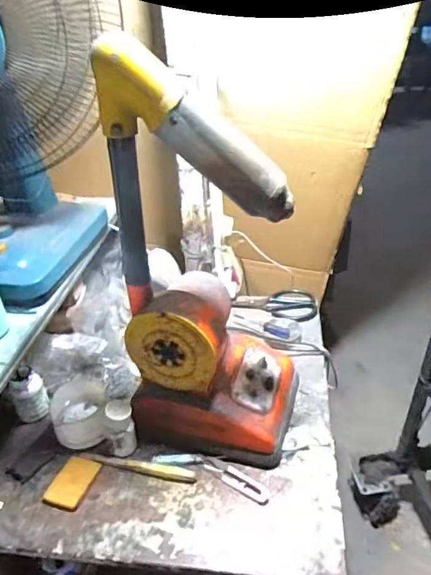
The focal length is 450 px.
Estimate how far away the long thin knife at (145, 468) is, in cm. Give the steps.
Edge pixels: (80, 456), (196, 477)
Physical size parallel to the image plane ~ 17.0 cm
Apparent size = sqrt((196 - 80)**2 + (477 - 456)**2) = 118 px
Depth = focal length * physical size / apparent size = 450 * 17.0 / 118 = 64.8 cm
